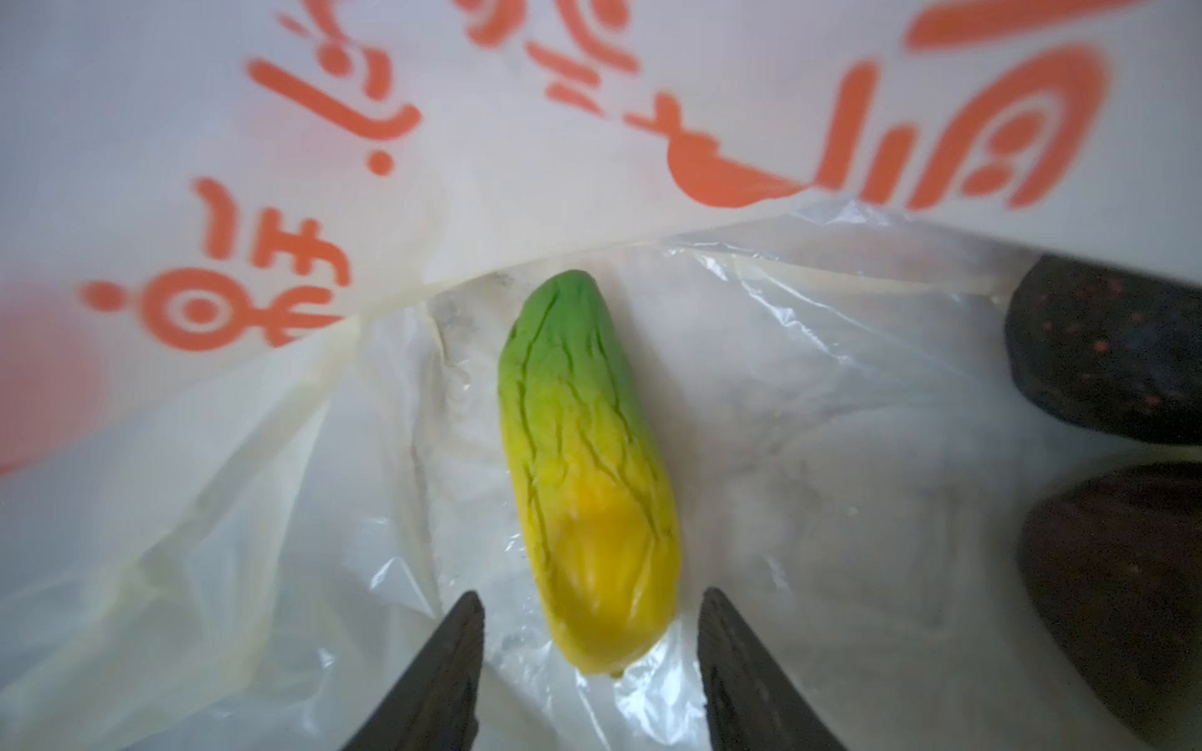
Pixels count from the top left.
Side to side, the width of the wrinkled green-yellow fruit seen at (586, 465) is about 4.7 cm.
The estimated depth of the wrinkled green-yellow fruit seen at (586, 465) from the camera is 12.7 cm.
